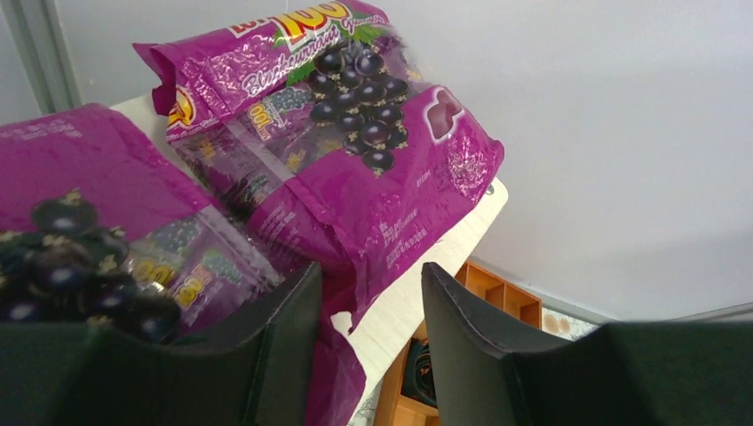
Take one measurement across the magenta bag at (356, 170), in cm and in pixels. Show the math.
Physical size ~ 14.3 cm
Edges: (229, 27), (427, 249)
Size in the image = sqrt((427 - 229)**2 + (249 - 27)**2) = 297 px
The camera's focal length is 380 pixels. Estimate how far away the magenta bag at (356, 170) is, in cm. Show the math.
Distance from the camera = focal length * physical size / size in the image = 380 * 14.3 / 297 = 18.3 cm
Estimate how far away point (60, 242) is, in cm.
10.7
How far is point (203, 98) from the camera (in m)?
0.175
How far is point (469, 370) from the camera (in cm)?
7.0
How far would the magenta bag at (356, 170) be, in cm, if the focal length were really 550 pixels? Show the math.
Distance from the camera = focal length * physical size / size in the image = 550 * 14.3 / 297 = 26.5 cm
